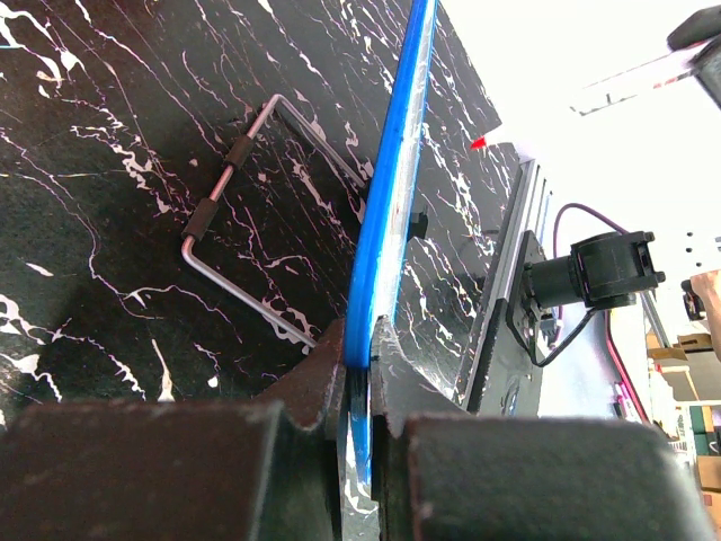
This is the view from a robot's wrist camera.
measured depth of the spot at pixel (125, 264): 0.21 m
lens-to-spot at pixel (0, 206) distance: 0.18 m
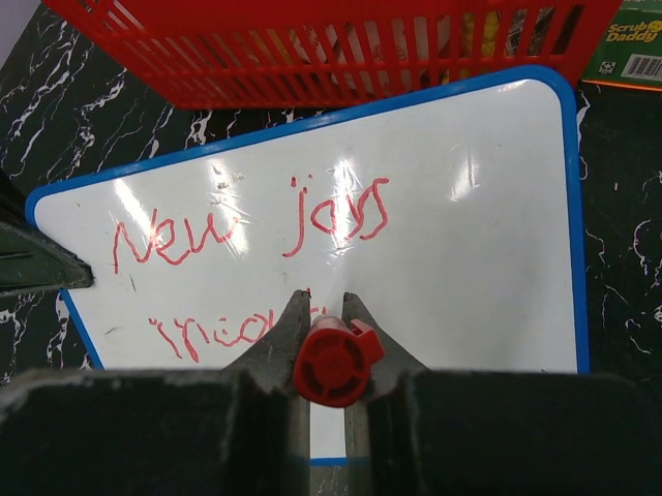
measured depth of the spot at pixel (229, 41): 0.31 m
lens-to-spot at pixel (296, 99) distance: 0.38 m
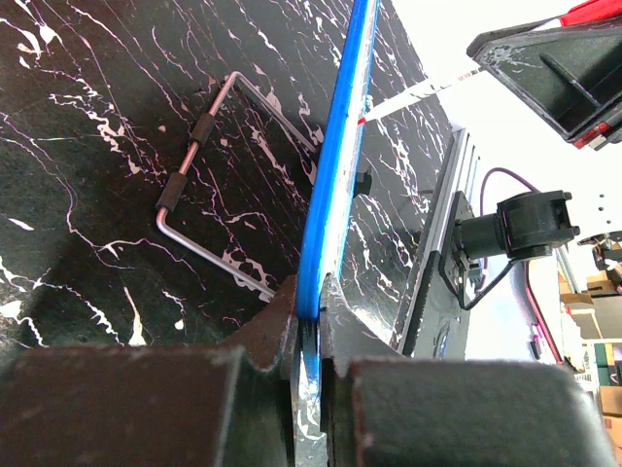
measured depth of the spot at pixel (37, 174): 0.19 m
lens-to-spot at pixel (550, 290) distance: 1.02 m
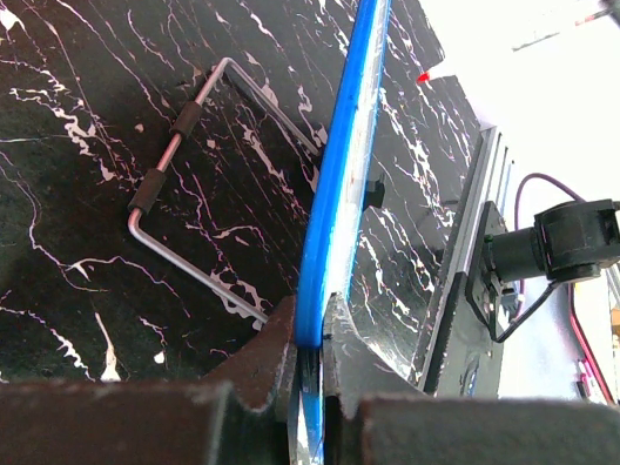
measured depth of the spot at pixel (597, 304): 0.99 m
lens-to-spot at pixel (532, 234) distance: 0.53 m
